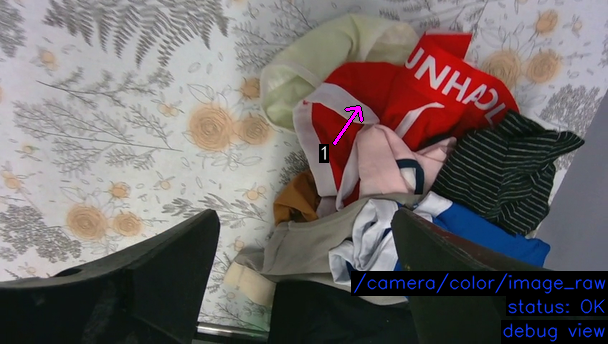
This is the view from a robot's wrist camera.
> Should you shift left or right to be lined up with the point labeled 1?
Right.
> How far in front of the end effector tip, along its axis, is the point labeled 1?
13.9 cm.
